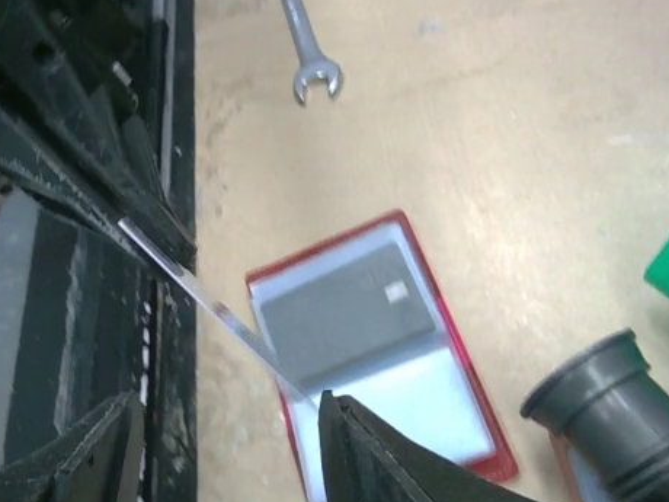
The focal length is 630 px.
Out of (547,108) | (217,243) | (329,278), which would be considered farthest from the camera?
(217,243)

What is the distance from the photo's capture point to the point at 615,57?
0.390 m

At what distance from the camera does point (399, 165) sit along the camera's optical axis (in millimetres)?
405

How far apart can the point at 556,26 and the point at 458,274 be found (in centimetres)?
17.2

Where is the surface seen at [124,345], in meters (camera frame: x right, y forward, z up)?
(-0.142, 0.408, -0.064)

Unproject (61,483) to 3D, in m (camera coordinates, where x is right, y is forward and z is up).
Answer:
(-0.038, 0.082, -0.033)

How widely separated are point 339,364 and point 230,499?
99 mm

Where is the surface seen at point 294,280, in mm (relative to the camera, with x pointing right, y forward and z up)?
(-25, 371, -17)

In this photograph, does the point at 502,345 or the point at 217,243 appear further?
the point at 217,243

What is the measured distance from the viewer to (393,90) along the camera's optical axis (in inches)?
17.03

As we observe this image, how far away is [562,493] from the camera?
298 millimetres

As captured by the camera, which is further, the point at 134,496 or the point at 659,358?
the point at 659,358

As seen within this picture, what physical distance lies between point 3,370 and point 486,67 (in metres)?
0.390

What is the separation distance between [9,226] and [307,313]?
294mm

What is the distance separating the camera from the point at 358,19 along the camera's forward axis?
0.472 metres

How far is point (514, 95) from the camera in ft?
1.317

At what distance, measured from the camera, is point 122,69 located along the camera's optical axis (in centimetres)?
53.2

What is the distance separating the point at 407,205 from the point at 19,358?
292 mm

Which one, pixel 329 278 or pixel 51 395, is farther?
pixel 51 395

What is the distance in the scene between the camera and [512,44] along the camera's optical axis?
41.8 cm

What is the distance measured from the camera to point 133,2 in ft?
1.841

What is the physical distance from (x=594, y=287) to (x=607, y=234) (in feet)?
0.097

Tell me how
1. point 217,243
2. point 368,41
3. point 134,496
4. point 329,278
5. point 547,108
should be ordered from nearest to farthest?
point 134,496 < point 329,278 < point 547,108 < point 217,243 < point 368,41
